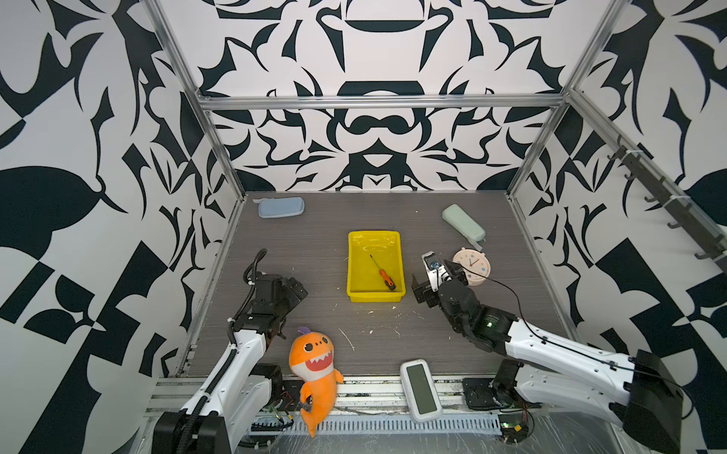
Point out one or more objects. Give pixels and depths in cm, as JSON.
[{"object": "orange shark plush toy", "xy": [311, 354], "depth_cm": 74.5}]
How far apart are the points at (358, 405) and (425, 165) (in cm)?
86.9
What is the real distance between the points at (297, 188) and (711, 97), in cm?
121.2
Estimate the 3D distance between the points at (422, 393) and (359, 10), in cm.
101.2
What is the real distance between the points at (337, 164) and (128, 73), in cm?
67.2
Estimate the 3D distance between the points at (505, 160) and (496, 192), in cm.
15.6
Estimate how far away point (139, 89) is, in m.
0.725
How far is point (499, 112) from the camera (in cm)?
100.5
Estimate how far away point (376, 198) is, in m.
1.257
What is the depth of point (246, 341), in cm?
55.5
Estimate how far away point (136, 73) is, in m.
0.722
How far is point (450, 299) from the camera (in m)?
0.580
